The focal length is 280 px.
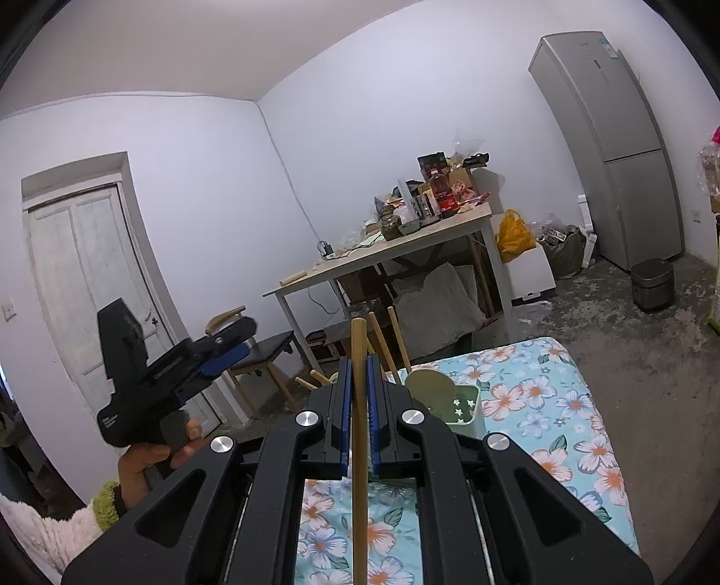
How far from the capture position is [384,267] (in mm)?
2414

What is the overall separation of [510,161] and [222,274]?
7.654ft

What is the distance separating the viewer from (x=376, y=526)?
0.835 ft

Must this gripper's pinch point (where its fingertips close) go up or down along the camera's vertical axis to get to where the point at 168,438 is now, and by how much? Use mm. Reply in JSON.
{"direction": "down", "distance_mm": 78}

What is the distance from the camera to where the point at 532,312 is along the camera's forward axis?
116.0 centimetres

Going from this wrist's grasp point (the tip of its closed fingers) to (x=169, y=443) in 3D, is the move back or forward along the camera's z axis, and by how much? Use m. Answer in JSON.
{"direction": "forward", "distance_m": 0.036}

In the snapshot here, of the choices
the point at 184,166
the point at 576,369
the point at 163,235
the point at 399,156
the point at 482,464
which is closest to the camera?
the point at 482,464

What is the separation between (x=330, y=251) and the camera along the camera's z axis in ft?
6.303

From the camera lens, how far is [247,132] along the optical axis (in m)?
2.277

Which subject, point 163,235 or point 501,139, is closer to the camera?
point 163,235

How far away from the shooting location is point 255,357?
1549 millimetres

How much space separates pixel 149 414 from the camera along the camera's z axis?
0.150m

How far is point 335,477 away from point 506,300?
3.630 feet

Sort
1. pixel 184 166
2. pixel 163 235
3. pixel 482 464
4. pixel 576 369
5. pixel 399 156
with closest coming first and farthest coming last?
pixel 482 464, pixel 576 369, pixel 163 235, pixel 184 166, pixel 399 156

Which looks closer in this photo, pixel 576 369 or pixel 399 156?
pixel 576 369

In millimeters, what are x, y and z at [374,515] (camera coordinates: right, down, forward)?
(23, 283, 279)

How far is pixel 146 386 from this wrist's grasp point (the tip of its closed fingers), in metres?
0.157

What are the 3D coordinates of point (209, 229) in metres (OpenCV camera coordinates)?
(-1.069, -0.496, 1.777)

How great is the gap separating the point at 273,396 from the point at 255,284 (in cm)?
85.1

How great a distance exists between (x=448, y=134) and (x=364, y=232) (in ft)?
3.558

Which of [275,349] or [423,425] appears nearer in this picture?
[423,425]

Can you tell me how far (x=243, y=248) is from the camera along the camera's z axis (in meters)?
2.002

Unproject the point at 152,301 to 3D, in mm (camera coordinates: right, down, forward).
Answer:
(-1389, 27, 1518)

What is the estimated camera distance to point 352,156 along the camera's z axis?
2.277 metres

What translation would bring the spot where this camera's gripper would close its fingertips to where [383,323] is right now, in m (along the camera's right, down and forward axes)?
(0.147, 0.108, 1.414)

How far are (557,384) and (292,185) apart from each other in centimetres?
284.3

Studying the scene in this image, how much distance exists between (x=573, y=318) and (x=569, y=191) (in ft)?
3.721
